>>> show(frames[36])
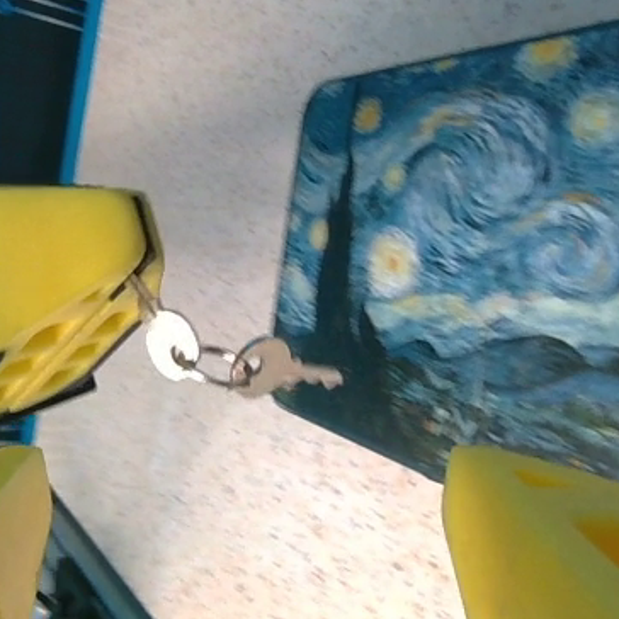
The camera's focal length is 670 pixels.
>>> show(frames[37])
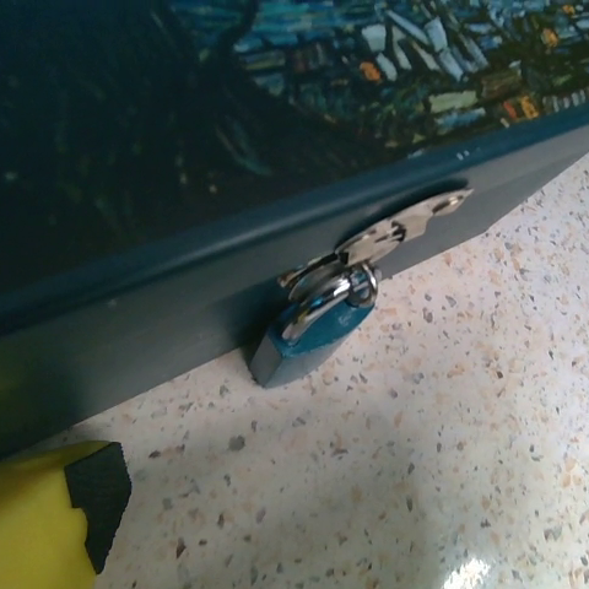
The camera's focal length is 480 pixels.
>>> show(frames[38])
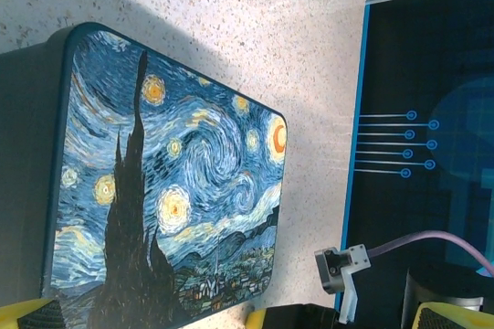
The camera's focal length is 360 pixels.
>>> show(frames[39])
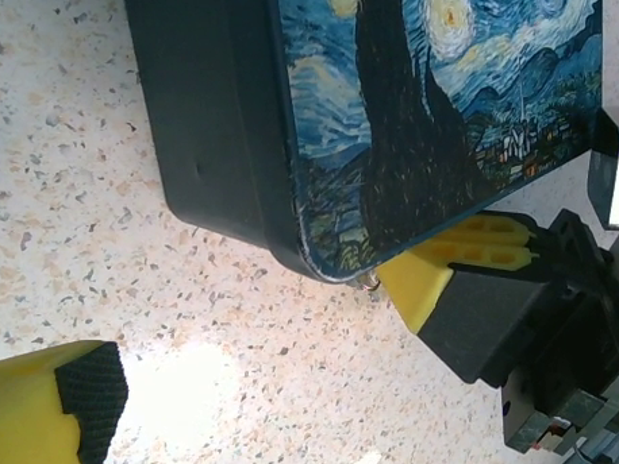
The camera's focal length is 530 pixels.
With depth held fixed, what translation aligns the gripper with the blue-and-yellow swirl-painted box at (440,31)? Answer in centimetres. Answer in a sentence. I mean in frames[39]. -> 1.6 cm right and 4.3 cm up should do it.
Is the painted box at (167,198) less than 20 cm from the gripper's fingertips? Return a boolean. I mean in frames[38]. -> true
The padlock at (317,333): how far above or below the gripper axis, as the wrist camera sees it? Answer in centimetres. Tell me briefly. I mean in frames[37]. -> Should be 2.3 cm up.
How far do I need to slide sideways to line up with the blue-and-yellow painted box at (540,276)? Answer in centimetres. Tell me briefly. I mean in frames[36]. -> About 7.8 cm right, I think.
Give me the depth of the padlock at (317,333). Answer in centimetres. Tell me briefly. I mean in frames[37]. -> Somewhere near 9.4 cm.
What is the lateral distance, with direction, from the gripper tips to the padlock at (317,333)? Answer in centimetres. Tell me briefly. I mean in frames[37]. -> About 0.8 cm left.
